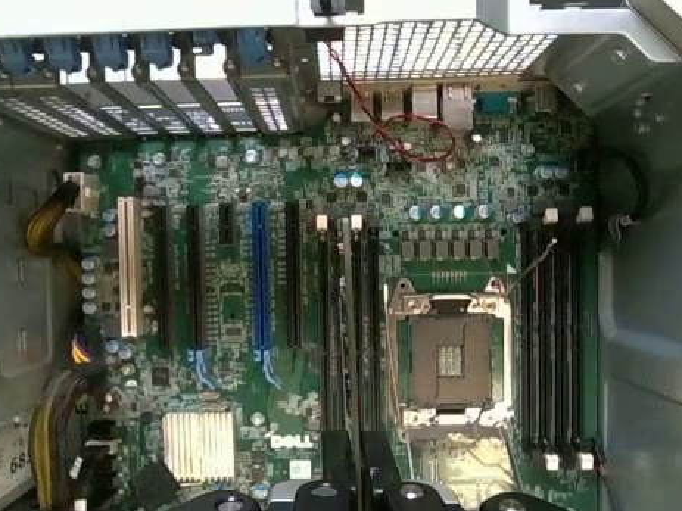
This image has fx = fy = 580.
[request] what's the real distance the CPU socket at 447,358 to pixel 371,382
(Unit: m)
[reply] 0.049 m
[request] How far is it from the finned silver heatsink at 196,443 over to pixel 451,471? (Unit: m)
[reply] 0.161 m
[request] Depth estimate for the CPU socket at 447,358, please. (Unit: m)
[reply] 0.362 m
